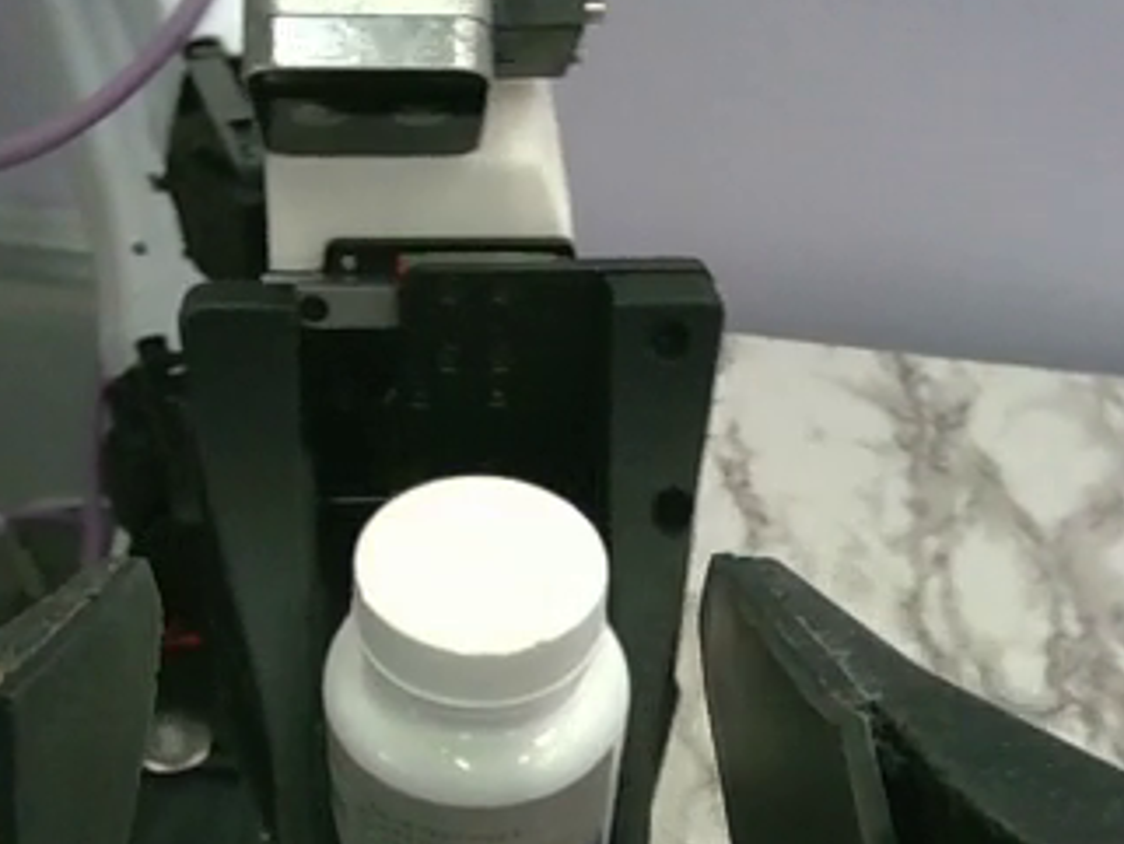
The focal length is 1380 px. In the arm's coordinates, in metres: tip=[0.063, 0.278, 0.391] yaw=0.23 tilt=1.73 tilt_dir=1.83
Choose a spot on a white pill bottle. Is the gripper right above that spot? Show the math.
White pill bottle: pixel (474, 670)
Going straight down, the gripper lands: below the picture
Gap right in the picture ~ 0.012 m
Gap up in the picture ~ 0.024 m
Picture right, in the arm's axes = (cos(yaw), sin(yaw)) = (cos(0.23), sin(0.23)) = (0.974, 0.228)
Picture up, in the arm's axes = (-sin(yaw), cos(yaw)) = (-0.228, 0.974)
Move = gap right * picture right + gap up * picture up = 0.012 * (0.974, 0.228) + 0.024 * (-0.228, 0.974) = (0.006, 0.026) m
New position = tip + move = (0.063, 0.278) + (0.006, 0.026) = (0.069, 0.304) m
Length of the move = sqrt(0.006**2 + 0.026**2) = 0.027 m
Lined up (within 0.02 m)? 0.027 >= 0.02, so no
